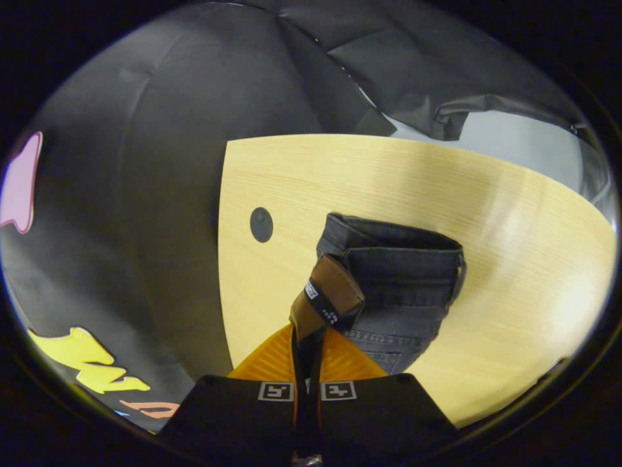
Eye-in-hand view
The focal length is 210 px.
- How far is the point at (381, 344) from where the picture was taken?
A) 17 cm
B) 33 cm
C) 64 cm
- A)
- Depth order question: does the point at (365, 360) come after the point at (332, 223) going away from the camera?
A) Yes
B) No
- B)
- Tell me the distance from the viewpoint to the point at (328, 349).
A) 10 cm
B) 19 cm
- A)
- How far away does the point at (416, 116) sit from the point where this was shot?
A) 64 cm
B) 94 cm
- A)
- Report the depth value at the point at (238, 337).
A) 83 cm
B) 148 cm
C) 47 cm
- C)
